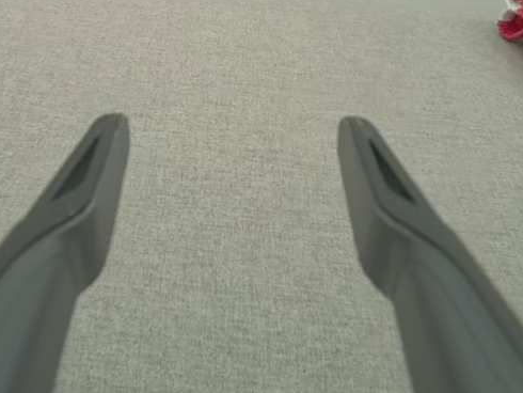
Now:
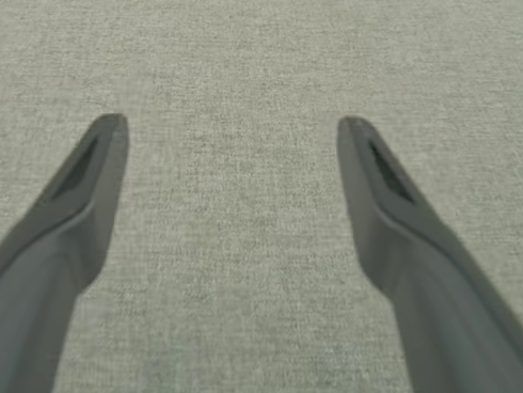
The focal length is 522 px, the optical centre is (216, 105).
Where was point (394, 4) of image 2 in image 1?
[406, 66]
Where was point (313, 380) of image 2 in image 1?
[335, 321]
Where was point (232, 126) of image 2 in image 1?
[276, 144]
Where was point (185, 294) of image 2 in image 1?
[241, 255]
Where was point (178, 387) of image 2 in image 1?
[237, 316]
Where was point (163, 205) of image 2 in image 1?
[225, 194]
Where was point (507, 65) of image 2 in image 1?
[495, 118]
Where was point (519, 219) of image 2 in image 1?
[496, 228]
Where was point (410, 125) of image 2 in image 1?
[414, 155]
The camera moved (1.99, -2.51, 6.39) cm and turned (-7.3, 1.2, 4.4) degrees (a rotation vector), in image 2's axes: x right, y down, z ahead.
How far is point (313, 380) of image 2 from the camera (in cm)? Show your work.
Match in image 1: (335, 321)
Lens distortion: small
Without the rotation = (335, 321) rotated by (7.3, -1.2, -4.4) degrees = (332, 237)
Disparity in y = 237 - 380 = -143 px
Pixels from centre = 237 - 105 = 132 px
Depth = (focal length * move down - pixels from centre * move ahead) / disparity = (522 * (-2.51) - 132 * 6.39) / (-143) = (-1310.22 - 843.48) / (-143) = -2153.7 / (-143) = 15.1 cm
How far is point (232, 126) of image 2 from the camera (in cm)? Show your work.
Match in image 1: (276, 144)
Lens distortion: small
Without the rotation = (276, 144) rotated by (7.3, -1.2, -4.4) degrees = (265, 73)
Disparity in y = 73 - 126 = -53 px
Pixels from centre = 73 - 105 = -32 px
Depth = (focal length * move down - pixels from centre * move ahead) / disparity = (522 * (-2.51) - (-32) * 6.39) / (-53) = (-1310.22 - (-204.48)) / (-53) = -1105.74 / (-53) = 20.9 cm
